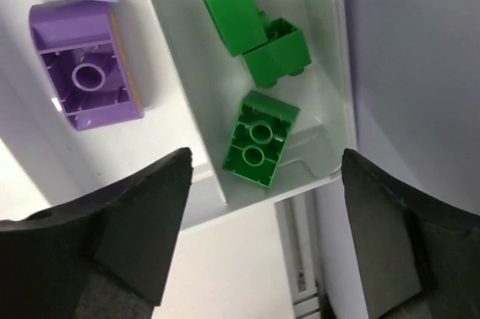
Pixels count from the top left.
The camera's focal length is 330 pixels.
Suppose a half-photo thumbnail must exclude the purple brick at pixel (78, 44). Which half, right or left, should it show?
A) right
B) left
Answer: A) right
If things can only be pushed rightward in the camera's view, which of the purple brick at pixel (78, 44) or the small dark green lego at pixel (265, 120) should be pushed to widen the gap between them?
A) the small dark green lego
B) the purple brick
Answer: A) the small dark green lego
